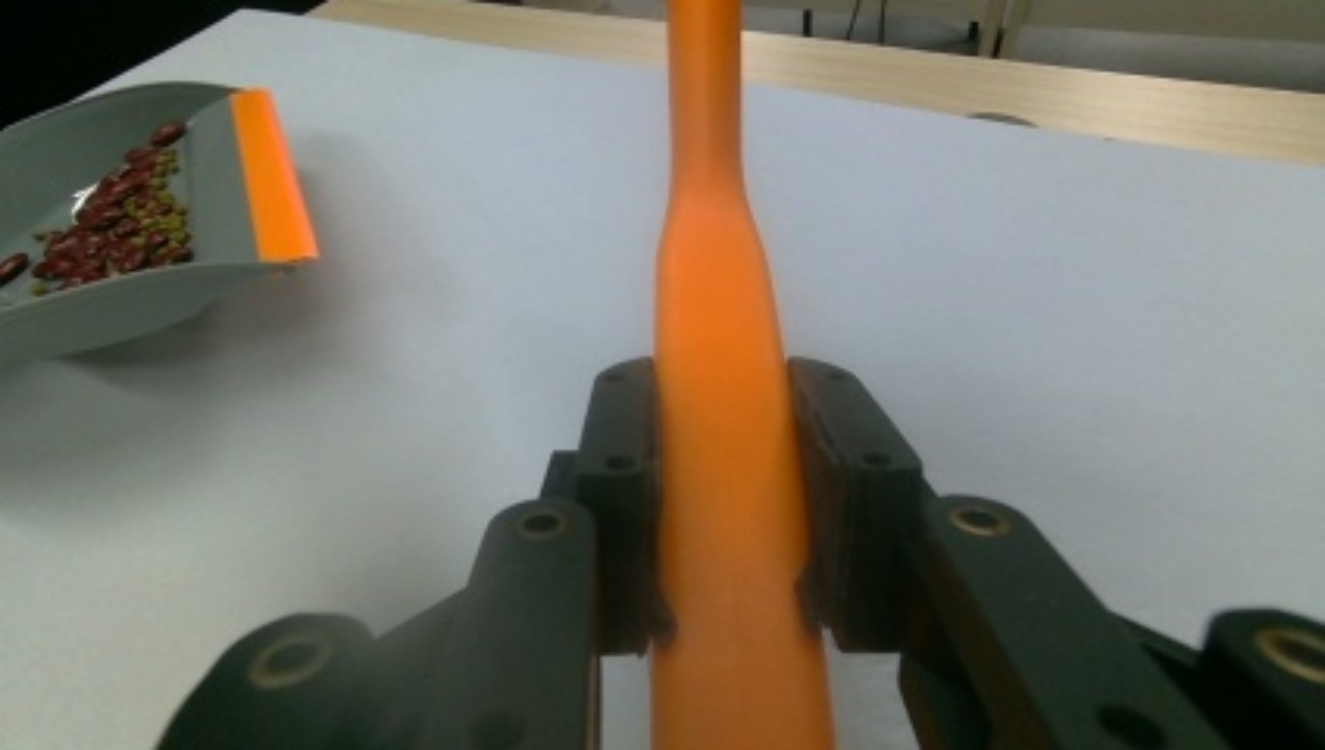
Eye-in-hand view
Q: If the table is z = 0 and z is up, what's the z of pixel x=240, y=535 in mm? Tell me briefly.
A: Measured up from the table, pixel x=240, y=535 is at 0 mm.
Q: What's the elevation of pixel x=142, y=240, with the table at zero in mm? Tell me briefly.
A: Pixel x=142, y=240 is 25 mm above the table.
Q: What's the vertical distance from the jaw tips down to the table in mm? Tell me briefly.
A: To bring its tips level with the table, the hand must descend 86 mm.
